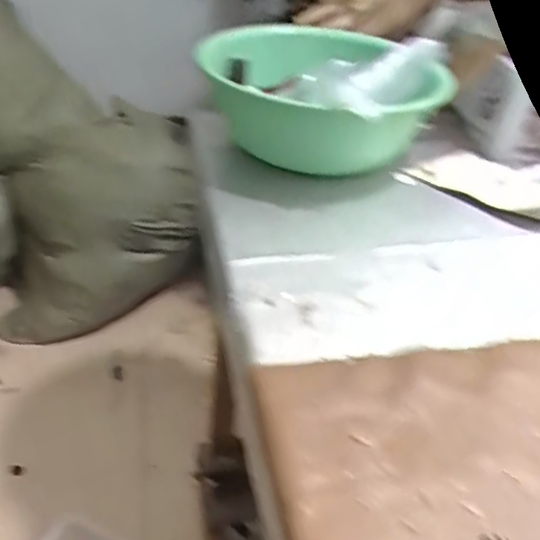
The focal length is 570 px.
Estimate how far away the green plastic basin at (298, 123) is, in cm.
75.4
